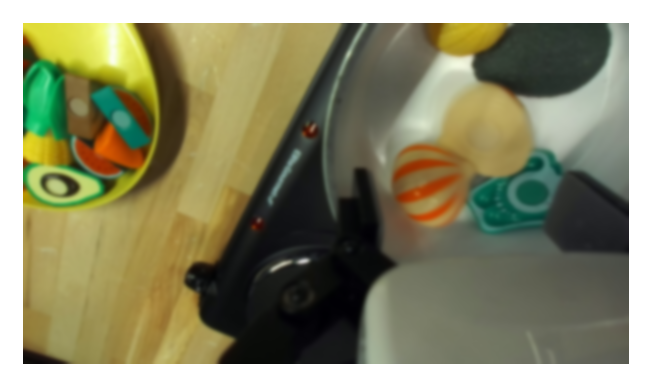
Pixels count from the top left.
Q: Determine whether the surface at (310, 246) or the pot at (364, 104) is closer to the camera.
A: pot at (364, 104)
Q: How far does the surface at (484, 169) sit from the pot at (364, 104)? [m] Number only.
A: 0.079
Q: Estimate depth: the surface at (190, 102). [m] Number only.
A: 0.298
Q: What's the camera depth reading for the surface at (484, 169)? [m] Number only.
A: 0.193
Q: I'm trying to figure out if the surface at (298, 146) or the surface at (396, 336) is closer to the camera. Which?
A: surface at (396, 336)
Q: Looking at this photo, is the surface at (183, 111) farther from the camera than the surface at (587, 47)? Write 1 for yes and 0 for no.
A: 1
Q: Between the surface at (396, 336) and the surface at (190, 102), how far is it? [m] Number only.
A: 0.289
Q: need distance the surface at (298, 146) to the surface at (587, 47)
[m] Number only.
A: 0.180
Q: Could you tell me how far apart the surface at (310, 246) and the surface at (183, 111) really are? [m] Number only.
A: 0.167
